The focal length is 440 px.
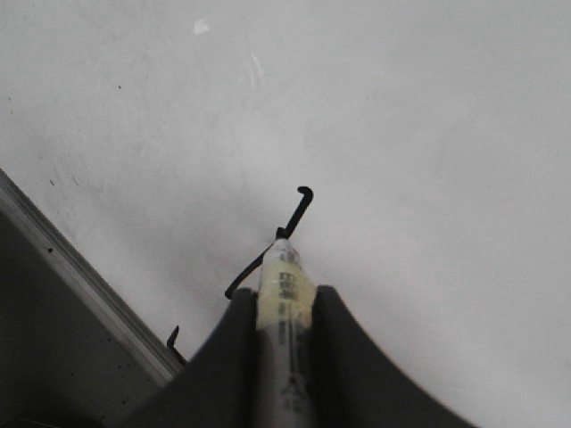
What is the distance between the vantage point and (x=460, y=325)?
17.2cm

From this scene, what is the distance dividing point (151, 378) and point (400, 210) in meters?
0.16

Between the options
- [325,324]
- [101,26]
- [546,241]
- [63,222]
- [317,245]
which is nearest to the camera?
[325,324]

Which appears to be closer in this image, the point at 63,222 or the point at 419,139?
the point at 419,139

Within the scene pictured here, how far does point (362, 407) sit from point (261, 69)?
159 mm

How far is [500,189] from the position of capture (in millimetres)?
161

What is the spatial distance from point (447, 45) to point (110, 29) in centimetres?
16.6

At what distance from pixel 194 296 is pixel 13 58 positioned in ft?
0.58

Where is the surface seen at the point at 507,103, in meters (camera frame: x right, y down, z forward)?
(0.078, -0.036, 0.157)

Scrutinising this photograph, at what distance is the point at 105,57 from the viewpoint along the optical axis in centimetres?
22.9

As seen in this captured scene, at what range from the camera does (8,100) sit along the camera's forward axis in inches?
10.36

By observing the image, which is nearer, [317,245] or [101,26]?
[317,245]

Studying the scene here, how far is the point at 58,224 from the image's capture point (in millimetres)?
256

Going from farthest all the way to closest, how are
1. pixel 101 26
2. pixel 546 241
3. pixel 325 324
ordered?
pixel 101 26 → pixel 546 241 → pixel 325 324

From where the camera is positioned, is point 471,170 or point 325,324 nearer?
point 325,324

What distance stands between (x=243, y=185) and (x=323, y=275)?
0.06 meters

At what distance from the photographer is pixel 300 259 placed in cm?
19.2

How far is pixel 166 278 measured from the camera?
0.750 feet

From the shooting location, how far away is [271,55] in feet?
0.63

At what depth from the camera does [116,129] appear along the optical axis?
0.23 meters

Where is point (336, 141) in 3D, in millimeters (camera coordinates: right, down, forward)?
(20, -27, 184)

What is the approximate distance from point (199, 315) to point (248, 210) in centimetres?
6.2

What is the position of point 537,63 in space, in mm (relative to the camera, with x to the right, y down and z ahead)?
(86, -49, 152)
